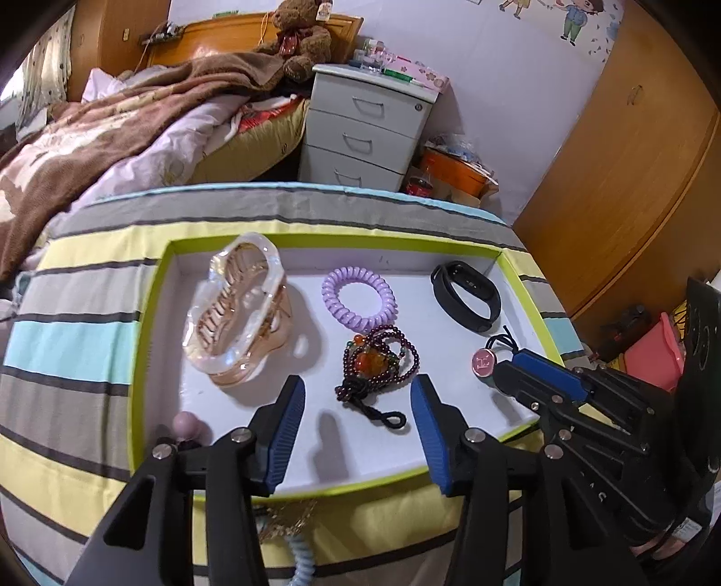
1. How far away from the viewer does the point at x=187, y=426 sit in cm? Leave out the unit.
11
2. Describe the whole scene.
A shallow tray holding a hair claw clip, hair ties, a beaded loop and a wristband sits on a striped cloth, with dark gripper jaws reaching over it. Behind it is a bedroom with a rumpled bed, a stuffed bear, a set of drawers and wooden cabinet doors.
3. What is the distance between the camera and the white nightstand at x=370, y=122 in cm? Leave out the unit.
73
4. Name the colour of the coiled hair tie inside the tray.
The coiled hair tie inside the tray is light purple.
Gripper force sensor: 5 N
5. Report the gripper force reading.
The gripper force sensor reads 5 N.
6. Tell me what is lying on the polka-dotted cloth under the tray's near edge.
The cloth under the tray is striped, not polka-dotted, and a pale blue coiled item lies on it near that edge.
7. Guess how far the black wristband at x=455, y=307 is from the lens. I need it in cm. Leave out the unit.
20
